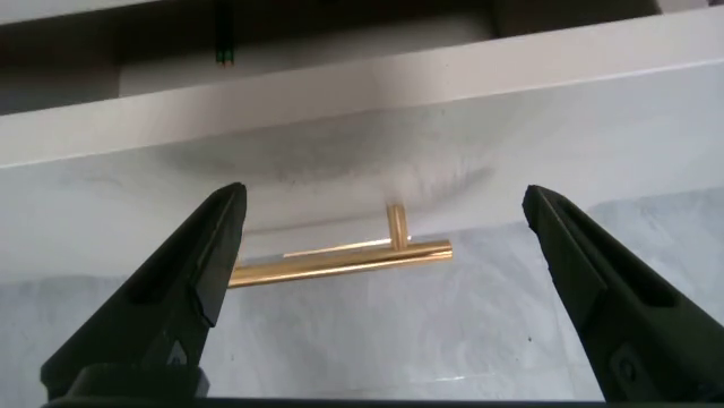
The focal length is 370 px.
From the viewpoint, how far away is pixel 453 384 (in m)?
0.598

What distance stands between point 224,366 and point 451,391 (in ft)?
1.238

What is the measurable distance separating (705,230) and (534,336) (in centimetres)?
35.5

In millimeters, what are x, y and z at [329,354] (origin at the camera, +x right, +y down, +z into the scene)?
(-51, 255, 621)

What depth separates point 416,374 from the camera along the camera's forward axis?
0.603 m

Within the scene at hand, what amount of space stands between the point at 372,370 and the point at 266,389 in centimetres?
18.0

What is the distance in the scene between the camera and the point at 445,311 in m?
0.624

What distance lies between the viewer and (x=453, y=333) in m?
0.615

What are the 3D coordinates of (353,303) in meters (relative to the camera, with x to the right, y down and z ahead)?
(-0.011, 0.174, 0.639)

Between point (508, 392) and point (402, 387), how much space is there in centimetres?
16.9

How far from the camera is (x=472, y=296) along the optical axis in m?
0.626

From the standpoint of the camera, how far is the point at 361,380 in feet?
1.990

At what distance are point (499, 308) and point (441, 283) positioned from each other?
10.3 cm

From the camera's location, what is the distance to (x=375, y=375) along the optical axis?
60.7 centimetres

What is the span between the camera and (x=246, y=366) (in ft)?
2.056

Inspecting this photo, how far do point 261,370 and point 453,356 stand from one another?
320 millimetres

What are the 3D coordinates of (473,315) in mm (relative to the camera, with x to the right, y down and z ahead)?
(191, 190, 619)

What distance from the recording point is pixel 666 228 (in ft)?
2.081
